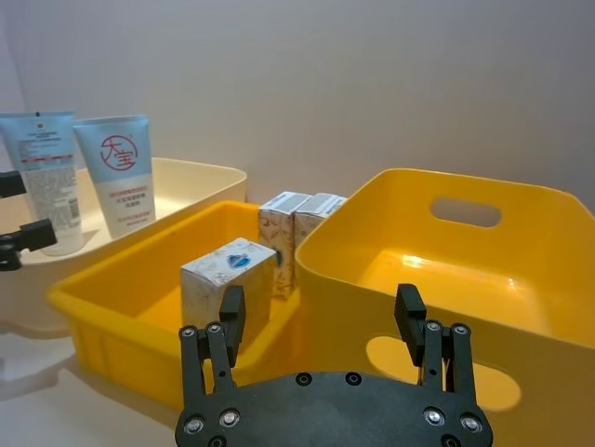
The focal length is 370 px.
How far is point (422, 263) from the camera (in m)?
0.467
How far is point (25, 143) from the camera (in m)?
0.414
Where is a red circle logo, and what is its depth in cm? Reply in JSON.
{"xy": [118, 153], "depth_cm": 39.6}
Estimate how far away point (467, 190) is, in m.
0.430
